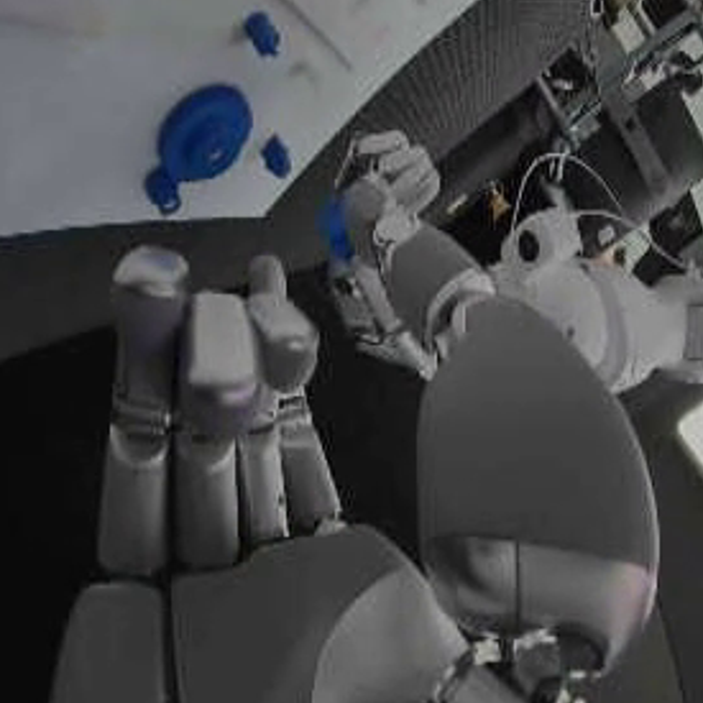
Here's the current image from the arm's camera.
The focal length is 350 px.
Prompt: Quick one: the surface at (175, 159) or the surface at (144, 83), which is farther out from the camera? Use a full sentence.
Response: Between the surface at (144, 83) and the surface at (175, 159), the one lying at greater depth is the surface at (175, 159).

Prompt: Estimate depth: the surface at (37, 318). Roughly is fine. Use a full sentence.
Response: The distance from the camera to the surface at (37, 318) is 21 centimetres.

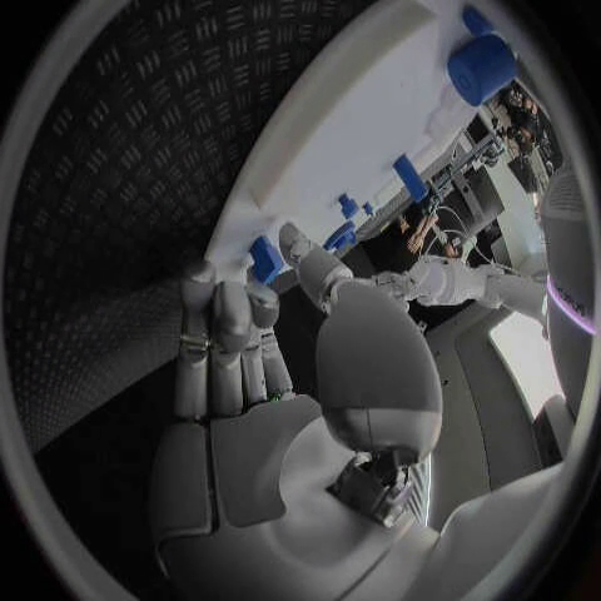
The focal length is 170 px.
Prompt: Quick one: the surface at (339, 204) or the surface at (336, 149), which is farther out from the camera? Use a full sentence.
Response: Between the surface at (336, 149) and the surface at (339, 204), the one lying at greater depth is the surface at (339, 204).

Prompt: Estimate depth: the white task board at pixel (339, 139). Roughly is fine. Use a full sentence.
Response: The distance from the camera to the white task board at pixel (339, 139) is 6 centimetres.

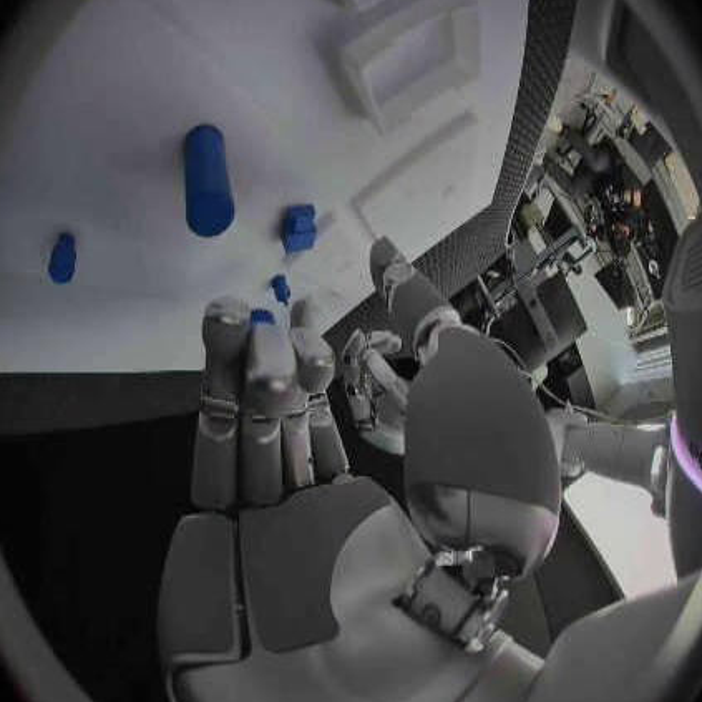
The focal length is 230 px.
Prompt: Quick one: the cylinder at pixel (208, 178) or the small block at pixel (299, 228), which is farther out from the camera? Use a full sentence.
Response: Between the small block at pixel (299, 228) and the cylinder at pixel (208, 178), the one lying at greater depth is the small block.

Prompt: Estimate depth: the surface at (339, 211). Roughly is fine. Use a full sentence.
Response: The distance from the camera to the surface at (339, 211) is 15 centimetres.

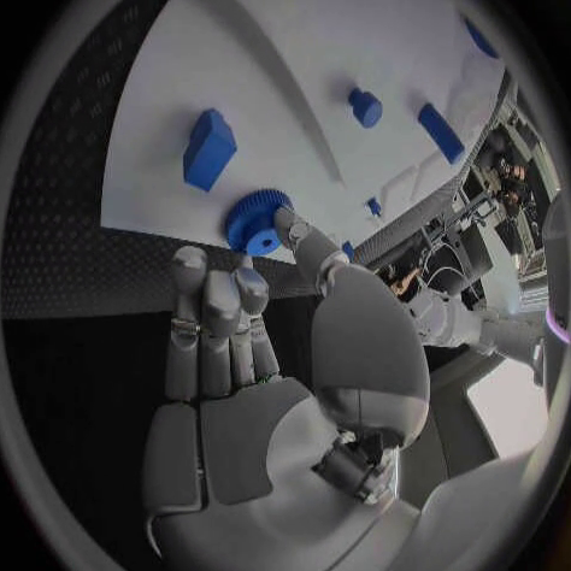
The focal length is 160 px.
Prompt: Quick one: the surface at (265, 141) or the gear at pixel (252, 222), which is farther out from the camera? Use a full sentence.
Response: Between the gear at pixel (252, 222) and the surface at (265, 141), the one lying at greater depth is the gear at pixel (252, 222).

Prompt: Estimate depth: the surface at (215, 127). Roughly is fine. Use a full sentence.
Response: The distance from the camera to the surface at (215, 127) is 4 centimetres.

